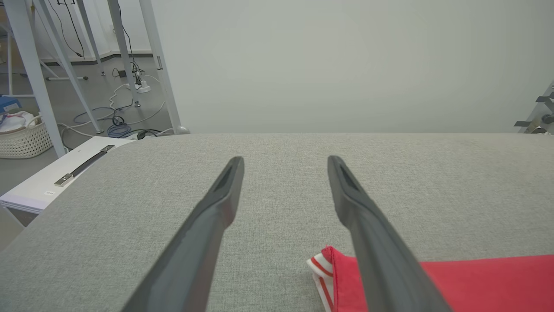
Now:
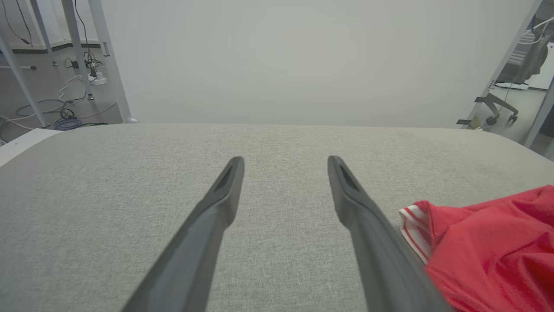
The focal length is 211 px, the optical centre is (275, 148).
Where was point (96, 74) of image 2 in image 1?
[141, 83]
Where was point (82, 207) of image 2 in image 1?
[162, 220]
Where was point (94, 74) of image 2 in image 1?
[139, 83]
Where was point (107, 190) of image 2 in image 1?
[181, 202]
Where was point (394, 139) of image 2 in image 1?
[455, 148]
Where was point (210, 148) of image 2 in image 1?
[268, 160]
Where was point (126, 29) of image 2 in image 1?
[178, 43]
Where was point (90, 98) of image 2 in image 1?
[137, 105]
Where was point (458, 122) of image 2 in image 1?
[516, 124]
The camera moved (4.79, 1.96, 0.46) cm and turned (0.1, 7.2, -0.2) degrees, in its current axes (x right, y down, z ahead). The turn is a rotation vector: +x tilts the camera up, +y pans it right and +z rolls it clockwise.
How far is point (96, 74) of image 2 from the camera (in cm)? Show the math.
In image 1: (141, 83)
Lens distortion: too large to triangulate
Estimated depth ≈ 148.6 cm
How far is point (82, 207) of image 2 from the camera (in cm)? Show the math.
In image 1: (162, 220)
Lens distortion: too large to triangulate
Estimated depth ≈ 22.2 cm
